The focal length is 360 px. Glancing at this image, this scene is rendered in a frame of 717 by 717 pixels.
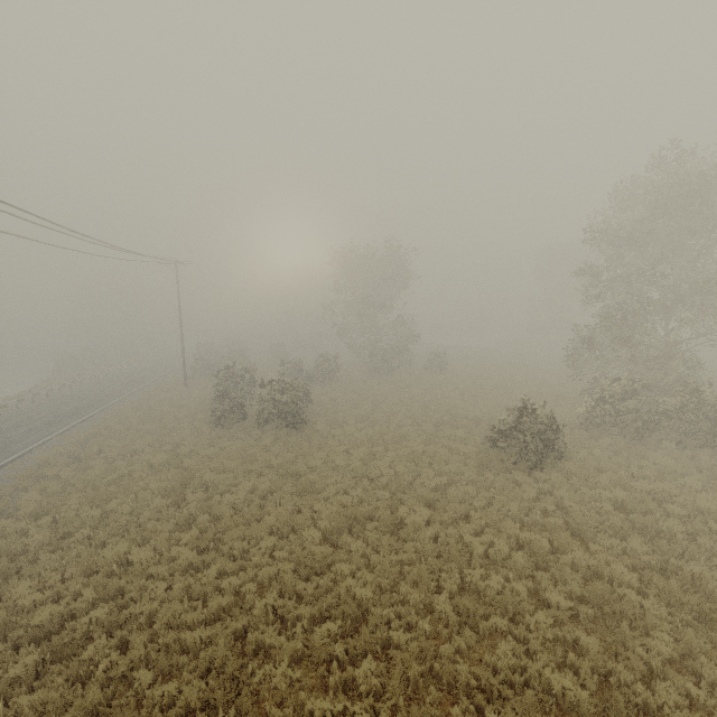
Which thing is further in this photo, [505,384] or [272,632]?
[505,384]

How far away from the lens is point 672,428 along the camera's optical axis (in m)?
17.2

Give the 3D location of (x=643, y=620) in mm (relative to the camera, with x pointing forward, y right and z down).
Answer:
(7594, 6039, 5541)

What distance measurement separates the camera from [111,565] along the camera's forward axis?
1026cm

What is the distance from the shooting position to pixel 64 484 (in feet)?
50.0

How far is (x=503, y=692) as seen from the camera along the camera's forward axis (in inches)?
243

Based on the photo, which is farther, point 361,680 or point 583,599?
point 583,599

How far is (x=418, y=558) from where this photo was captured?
10094mm

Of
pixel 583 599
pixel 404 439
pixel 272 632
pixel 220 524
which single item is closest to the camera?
pixel 272 632

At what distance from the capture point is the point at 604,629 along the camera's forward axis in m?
7.66

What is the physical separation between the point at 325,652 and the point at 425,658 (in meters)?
2.03

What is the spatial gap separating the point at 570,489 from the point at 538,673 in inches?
297

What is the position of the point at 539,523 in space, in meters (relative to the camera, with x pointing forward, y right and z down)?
(11.34, 5.72, 5.23)

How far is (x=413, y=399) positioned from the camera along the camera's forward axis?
2589 centimetres

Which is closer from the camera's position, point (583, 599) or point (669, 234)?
point (583, 599)

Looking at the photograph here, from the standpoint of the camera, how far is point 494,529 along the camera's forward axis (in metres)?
11.1

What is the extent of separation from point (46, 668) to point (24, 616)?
1835 millimetres

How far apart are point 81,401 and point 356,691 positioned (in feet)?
110

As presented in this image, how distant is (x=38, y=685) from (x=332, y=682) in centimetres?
589

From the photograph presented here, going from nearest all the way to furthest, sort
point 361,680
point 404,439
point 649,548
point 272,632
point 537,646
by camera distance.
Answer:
point 361,680 → point 537,646 → point 272,632 → point 649,548 → point 404,439
